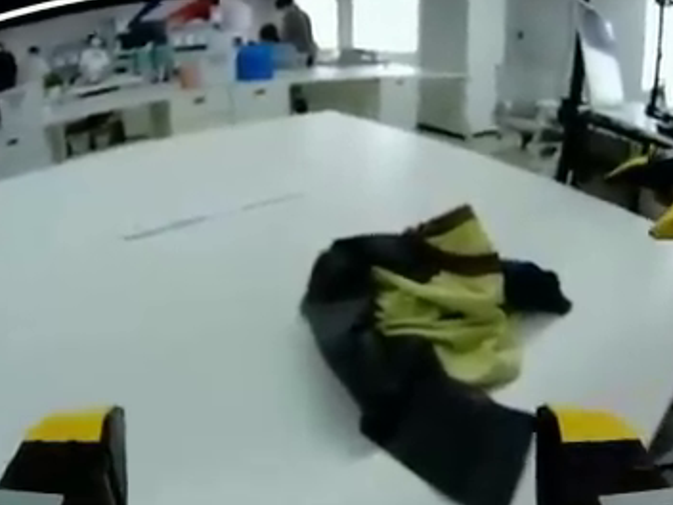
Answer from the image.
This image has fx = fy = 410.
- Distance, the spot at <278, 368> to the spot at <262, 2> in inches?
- Around 280 in, point to point.
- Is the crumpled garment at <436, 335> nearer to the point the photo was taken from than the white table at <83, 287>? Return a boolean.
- True
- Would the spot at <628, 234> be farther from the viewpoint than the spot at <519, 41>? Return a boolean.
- False
